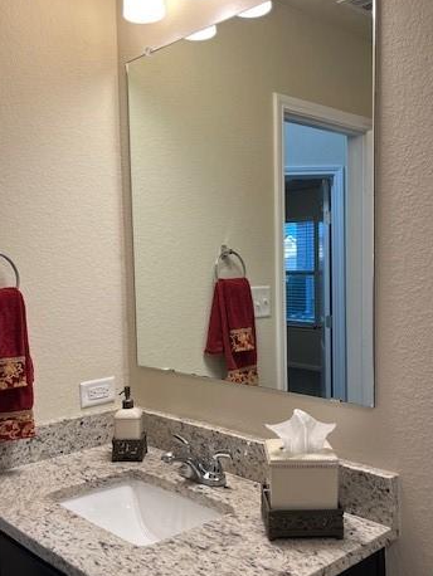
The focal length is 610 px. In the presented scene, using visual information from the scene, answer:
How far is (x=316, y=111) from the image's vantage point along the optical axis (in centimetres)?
131

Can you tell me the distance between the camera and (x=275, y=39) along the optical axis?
1.39 m

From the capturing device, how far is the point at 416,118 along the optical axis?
1.13 m

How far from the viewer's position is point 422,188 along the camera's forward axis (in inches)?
44.3

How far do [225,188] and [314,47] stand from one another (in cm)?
39

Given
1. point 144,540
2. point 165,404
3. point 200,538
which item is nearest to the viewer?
point 200,538

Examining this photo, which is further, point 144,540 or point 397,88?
point 144,540

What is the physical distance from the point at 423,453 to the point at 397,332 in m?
0.23

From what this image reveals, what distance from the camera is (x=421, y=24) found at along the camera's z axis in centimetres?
112

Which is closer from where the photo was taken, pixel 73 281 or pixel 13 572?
pixel 13 572

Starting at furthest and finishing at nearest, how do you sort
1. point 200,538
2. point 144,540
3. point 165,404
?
1. point 165,404
2. point 144,540
3. point 200,538

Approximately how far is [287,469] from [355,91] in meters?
0.74

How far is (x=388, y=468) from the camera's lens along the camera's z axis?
119 centimetres

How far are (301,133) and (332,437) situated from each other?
2.15 ft

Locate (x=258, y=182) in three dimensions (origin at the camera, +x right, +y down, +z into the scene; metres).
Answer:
(0.10, -0.25, 1.45)

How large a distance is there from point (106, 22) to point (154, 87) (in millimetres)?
256

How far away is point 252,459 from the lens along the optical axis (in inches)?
55.8

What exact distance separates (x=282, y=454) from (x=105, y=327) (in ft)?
2.53

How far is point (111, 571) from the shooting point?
1022mm

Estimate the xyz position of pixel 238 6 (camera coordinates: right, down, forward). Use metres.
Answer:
(0.05, -0.66, 1.45)

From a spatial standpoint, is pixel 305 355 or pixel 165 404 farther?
pixel 165 404

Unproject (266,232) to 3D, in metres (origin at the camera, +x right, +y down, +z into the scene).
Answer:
(0.12, -0.13, 1.43)

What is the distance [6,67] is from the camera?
154cm
